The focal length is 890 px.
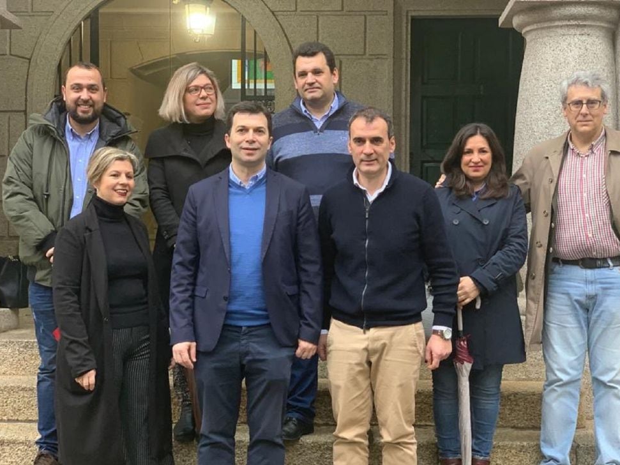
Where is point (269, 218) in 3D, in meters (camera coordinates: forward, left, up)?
(3.96, 0.18, 0.06)

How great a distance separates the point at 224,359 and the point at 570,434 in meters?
1.78

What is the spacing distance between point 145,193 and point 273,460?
5.06 feet

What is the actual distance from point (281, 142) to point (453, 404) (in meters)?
1.57

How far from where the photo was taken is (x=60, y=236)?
4166 millimetres

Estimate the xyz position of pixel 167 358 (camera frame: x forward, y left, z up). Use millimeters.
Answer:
(4328, 690, -611)

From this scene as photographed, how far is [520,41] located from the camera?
851 cm

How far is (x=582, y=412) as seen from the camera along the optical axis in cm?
508

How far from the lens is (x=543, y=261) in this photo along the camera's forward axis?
4.35 meters

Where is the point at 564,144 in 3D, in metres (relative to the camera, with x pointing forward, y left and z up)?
(4.44, -1.27, 0.44)

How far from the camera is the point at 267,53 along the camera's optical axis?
8372 mm

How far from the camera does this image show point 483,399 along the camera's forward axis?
435cm

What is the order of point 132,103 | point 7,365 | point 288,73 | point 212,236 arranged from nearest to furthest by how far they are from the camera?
1. point 212,236
2. point 7,365
3. point 288,73
4. point 132,103

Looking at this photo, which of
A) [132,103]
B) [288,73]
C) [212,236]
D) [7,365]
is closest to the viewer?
[212,236]

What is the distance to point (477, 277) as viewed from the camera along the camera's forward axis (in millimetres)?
4195

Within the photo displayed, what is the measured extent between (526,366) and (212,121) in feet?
8.03

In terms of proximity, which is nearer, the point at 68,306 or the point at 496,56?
the point at 68,306

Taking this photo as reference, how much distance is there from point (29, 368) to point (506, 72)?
5229mm

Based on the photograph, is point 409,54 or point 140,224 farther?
point 409,54

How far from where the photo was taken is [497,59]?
28.1ft

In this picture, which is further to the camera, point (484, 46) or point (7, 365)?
point (484, 46)

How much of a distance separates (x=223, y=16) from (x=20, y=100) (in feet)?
7.00

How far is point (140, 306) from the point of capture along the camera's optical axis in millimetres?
4228
